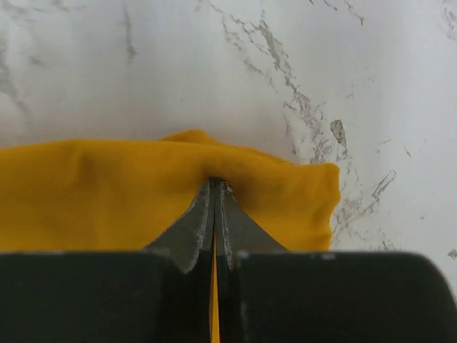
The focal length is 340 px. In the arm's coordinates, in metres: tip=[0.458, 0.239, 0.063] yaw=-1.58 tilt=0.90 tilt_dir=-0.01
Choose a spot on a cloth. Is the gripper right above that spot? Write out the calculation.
Cloth: at (78, 193)
Going straight down, the gripper lands at: (215, 181)
Gap right in the picture ≈ -0.062 m
Gap up in the picture ≈ -0.003 m
Picture right, in the arm's axes = (cos(yaw), sin(yaw)) = (cos(-1.58), sin(-1.58)) = (-0.009, -1.000)
Picture up, in the arm's axes = (-sin(yaw), cos(yaw)) = (1.000, -0.009)
Move = gap right × picture right + gap up × picture up = -0.062 × (-0.009, -1.000) + (-0.003) × (1.000, -0.009) = (-0.002, 0.062) m
New position = tip + move = (0.458, 0.239) + (-0.002, 0.062) = (0.456, 0.301) m
Distance to move = √((-0.002)² + 0.062²) = 0.062 m
Lined up (within 0.02 m)? 0.062 ≥ 0.02, so no
